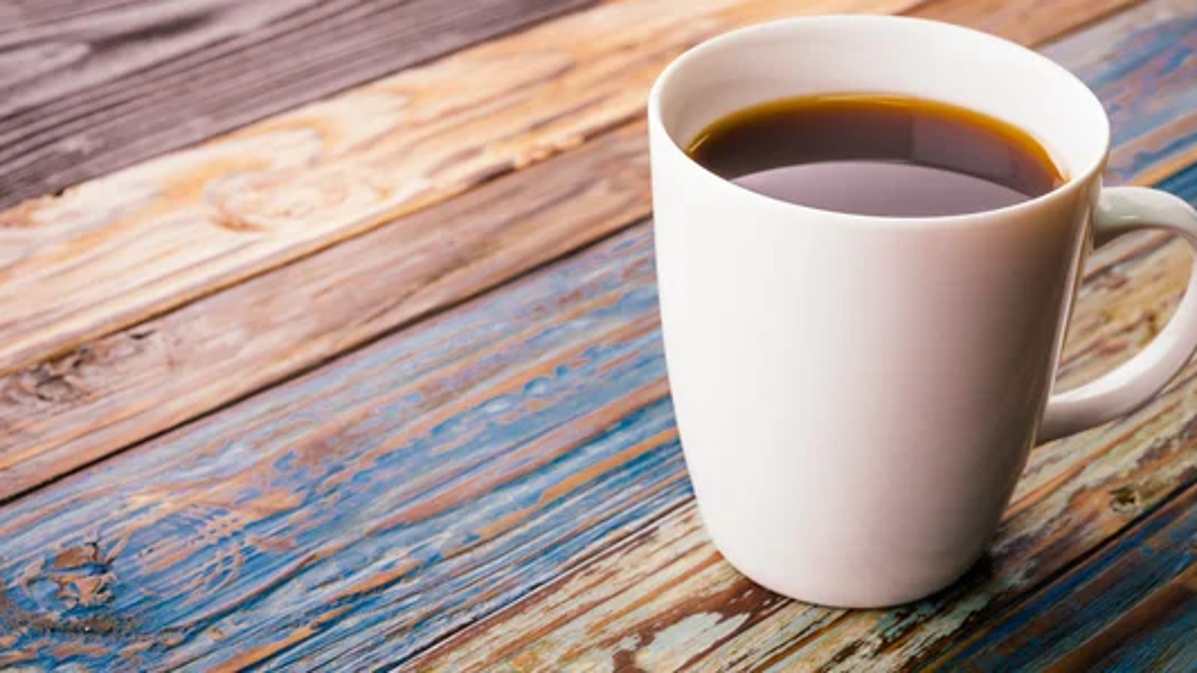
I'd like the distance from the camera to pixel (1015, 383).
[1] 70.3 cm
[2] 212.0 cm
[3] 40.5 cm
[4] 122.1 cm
[3]
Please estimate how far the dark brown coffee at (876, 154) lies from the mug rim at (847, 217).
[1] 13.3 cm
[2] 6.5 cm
[2]
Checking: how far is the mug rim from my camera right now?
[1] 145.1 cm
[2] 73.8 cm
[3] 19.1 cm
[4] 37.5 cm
[4]
